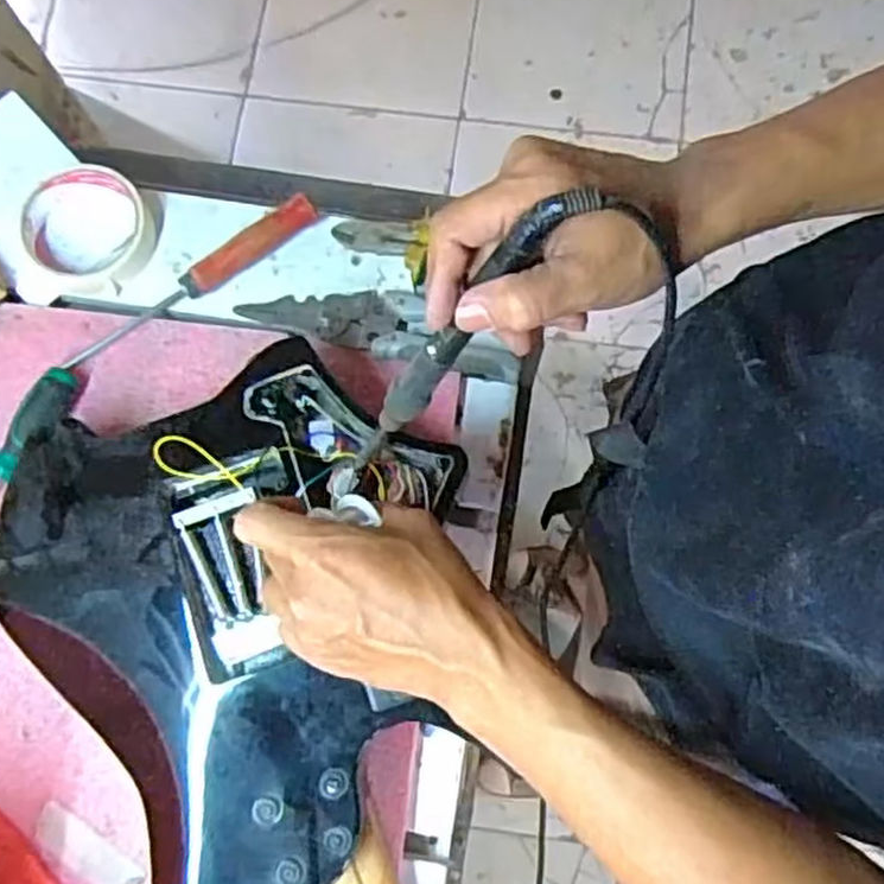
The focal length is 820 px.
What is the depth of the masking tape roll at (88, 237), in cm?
57.3
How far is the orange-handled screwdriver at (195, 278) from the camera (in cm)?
56.5
